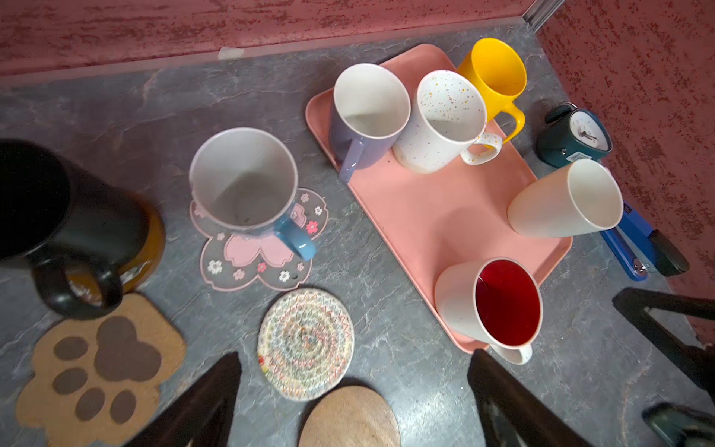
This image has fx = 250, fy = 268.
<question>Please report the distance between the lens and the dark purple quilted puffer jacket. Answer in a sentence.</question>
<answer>I'd need a view that shows the dark purple quilted puffer jacket, and this one doesn't.</answer>
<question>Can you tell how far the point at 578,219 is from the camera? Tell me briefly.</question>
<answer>Maybe 0.283 m.</answer>
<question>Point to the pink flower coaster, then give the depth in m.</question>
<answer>266,263, 0.291 m</answer>
